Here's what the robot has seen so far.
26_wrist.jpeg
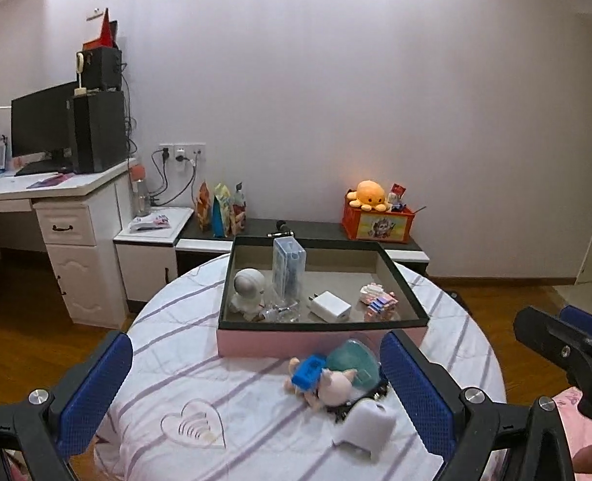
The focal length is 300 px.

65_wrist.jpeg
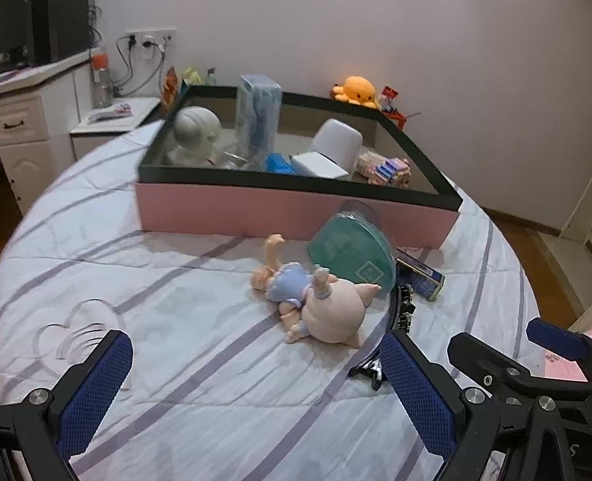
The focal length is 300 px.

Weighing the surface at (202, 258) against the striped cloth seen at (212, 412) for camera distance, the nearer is the striped cloth seen at (212, 412).
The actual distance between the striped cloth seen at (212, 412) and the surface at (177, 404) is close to 1.9 centimeters.
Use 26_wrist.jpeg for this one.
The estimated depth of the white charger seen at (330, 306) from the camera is 42.5 centimeters.
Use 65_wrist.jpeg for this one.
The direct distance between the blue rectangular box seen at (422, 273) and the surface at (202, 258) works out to 16.9 centimeters.
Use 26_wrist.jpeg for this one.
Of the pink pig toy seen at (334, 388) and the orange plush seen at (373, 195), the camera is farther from the orange plush.
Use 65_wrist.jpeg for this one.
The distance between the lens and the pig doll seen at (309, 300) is 17.4 centimeters.
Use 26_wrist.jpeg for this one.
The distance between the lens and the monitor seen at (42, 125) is 106.1 centimeters.
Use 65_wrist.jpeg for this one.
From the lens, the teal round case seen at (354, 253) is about 20.4 centimeters away.
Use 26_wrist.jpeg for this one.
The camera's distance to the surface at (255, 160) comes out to 144.4 centimeters.
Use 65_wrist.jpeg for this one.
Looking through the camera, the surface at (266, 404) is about 14.2 centimeters away.
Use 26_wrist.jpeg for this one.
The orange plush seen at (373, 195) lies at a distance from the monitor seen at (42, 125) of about 173.6 centimeters.
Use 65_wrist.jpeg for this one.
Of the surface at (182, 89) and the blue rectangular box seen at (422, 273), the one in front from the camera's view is the blue rectangular box seen at (422, 273).
